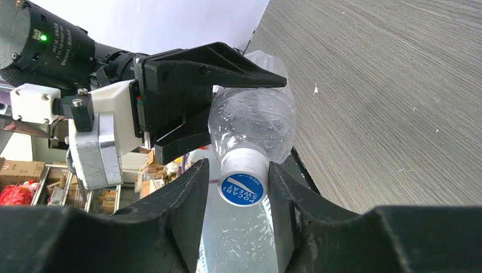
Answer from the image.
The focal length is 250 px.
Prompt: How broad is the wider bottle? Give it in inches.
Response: Around 2.3 inches.

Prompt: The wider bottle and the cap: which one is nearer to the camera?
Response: The cap.

